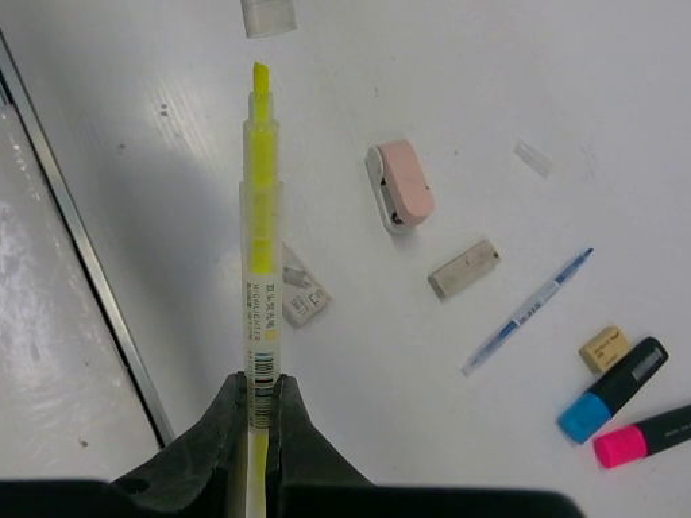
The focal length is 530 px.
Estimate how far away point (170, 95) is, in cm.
38.0
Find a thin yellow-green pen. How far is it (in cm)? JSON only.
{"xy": [261, 229], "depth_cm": 11.9}
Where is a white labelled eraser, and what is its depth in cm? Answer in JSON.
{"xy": [301, 289], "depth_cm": 37.3}
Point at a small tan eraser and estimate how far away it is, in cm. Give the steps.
Location: (605, 348)
Endpoints: (586, 364), (623, 333)
Span in pixels = sqrt((623 - 586)**2 + (364 - 333)**2) = 48 px
True span ~ 3.8 cm
Distance from the camera = focal length * true span / span in pixels = 530 * 3.8 / 48 = 42.0 cm
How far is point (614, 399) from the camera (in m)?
0.40
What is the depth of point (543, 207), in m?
0.42
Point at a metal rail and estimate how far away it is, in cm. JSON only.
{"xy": [70, 229], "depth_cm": 36.8}
